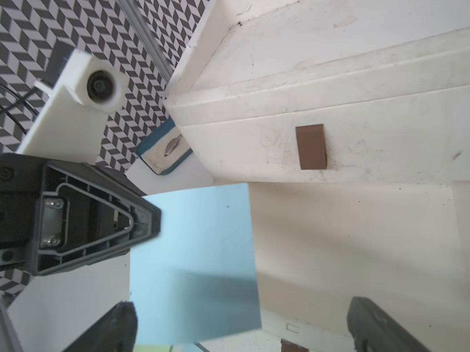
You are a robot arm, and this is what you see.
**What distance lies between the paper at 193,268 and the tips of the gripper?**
approximately 3.7 cm

